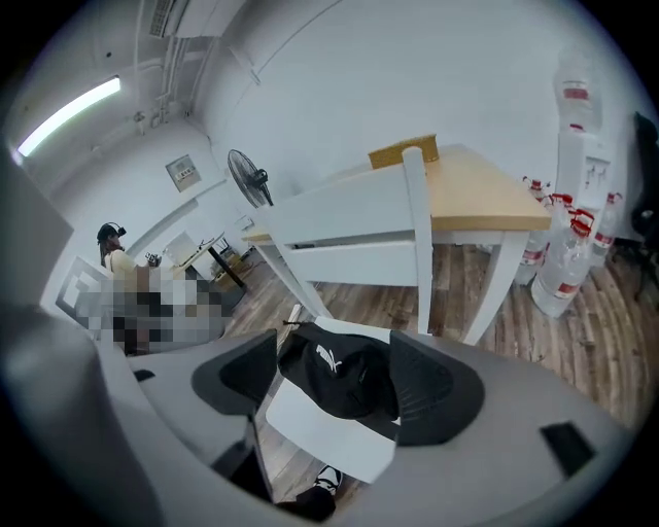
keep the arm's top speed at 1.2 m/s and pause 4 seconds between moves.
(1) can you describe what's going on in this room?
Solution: it's an indoor room with a wood-look floor, with a chair at a table and a dark fabric item with a logo lying on the seat. large clear bottles stand on the floor to the right, and a fan is by the wall behind. off to the left there's a person in a dark cap, with a pixelated patch covering part of that area.
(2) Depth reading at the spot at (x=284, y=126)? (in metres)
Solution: 1.384 meters
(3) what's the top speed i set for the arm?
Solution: you set the arm's top speed at 1.2 m/s.
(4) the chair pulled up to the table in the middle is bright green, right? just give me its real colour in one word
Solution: white
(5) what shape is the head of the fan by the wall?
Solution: the fan's head is round.
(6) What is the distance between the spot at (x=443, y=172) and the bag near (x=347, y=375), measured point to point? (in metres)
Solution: 0.585 meters
